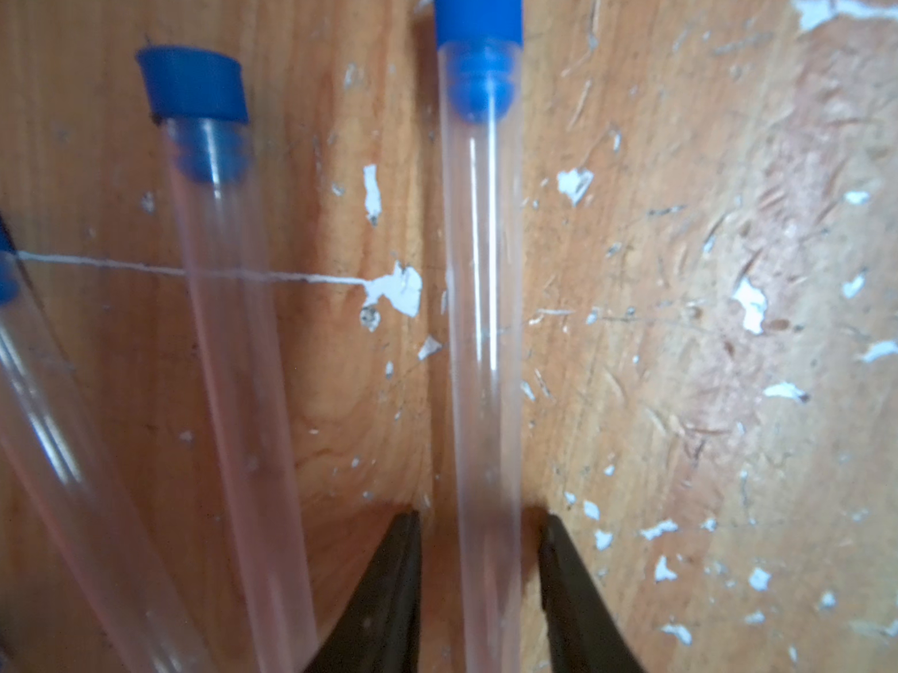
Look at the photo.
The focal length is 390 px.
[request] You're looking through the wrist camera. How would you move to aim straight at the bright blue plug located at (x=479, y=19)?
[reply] Left by 0.1 cm, up by 10.1 cm
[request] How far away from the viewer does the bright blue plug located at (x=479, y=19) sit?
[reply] 6.8 cm
